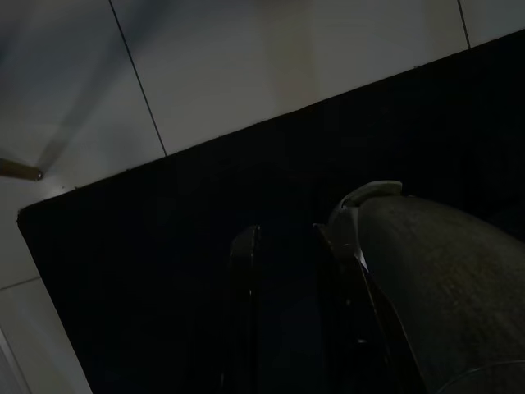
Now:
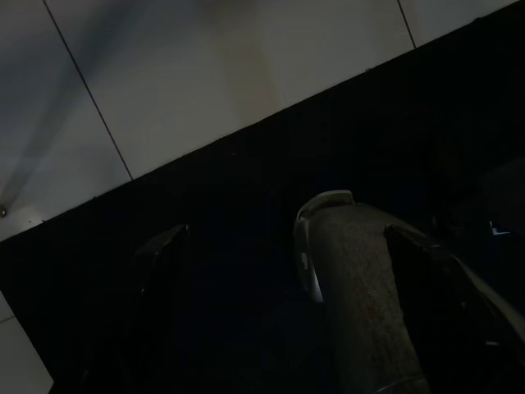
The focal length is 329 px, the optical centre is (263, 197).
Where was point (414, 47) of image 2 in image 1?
[469, 47]
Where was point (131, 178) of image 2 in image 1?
[165, 154]
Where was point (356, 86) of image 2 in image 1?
[403, 83]
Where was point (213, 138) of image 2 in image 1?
[251, 122]
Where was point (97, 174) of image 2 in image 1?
[132, 147]
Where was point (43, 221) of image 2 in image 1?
[75, 187]
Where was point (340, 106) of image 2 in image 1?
[383, 101]
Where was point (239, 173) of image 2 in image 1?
[273, 160]
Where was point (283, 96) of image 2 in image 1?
[327, 86]
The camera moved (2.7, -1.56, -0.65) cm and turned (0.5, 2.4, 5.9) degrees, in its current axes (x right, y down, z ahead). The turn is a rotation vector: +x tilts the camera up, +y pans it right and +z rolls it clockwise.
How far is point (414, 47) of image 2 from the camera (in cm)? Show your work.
Match in image 1: (469, 47)
Lens distortion: small
With the camera's turn undone = (469, 47) rotated by (-0.5, -2.4, -5.9) degrees = (434, 35)
Disparity in x = 434 - 414 = 20 px
Pixels from centre = 434 - 263 = 171 px
Depth = (focal length * move right - pixels from centre * move ahead) / disparity = (329 * 2.7 - 171 * (-0.65)) / 20 = (888.3 - (-111.15)) / 20 = 999.45 / 20 = 50.0 cm
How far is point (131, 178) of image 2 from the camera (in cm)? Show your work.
Match in image 1: (165, 154)
Lens distortion: small
With the camera's turn undone = (165, 154) rotated by (-0.5, -2.4, -5.9) degrees = (146, 167)
Disparity in x = 146 - 131 = 15 px
Pixels from centre = 146 - 263 = -117 px
Depth = (focal length * move right - pixels from centre * move ahead) / disparity = (329 * 2.7 - (-117) * (-0.65)) / 15 = (888.3 - 76.05) / 15 = 812.25 / 15 = 54.1 cm
